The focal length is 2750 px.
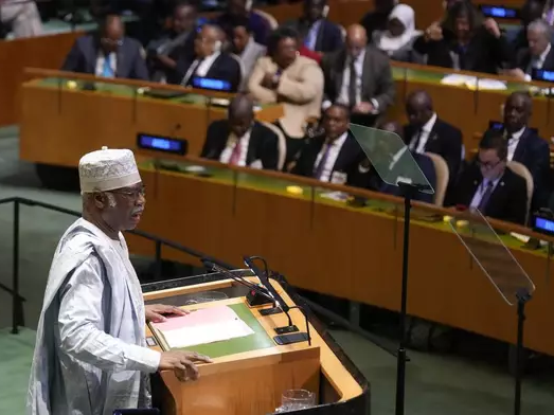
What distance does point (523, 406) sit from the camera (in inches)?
521

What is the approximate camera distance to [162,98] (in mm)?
19292

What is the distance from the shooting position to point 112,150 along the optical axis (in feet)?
23.8

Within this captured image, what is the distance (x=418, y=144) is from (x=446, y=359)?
305 centimetres

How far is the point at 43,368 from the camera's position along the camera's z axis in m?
7.30

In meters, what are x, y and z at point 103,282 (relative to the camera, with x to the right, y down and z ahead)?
(-0.45, 0.20, 7.18)

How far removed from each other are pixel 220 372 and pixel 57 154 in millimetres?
13339

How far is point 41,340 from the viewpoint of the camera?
729cm

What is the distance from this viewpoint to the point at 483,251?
10310 millimetres

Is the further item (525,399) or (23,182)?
(23,182)

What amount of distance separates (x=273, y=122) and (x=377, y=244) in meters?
4.07

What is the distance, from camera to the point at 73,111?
20.0m

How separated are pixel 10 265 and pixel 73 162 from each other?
2948 mm

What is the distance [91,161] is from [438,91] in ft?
42.6

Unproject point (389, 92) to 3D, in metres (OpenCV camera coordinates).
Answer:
(0.82, -0.84, 20.01)

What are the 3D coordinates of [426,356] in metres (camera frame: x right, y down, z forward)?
(0.79, 0.78, 14.48)

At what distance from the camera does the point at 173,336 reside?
24.6ft

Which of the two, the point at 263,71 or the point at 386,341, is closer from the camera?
the point at 386,341

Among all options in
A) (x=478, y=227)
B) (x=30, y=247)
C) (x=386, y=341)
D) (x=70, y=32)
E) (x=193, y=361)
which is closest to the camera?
(x=193, y=361)

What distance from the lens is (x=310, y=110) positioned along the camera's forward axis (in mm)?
19689

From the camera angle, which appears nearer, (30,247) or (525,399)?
(525,399)

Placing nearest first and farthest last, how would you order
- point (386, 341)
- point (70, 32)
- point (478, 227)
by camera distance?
point (478, 227) → point (386, 341) → point (70, 32)

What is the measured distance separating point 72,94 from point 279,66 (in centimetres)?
151
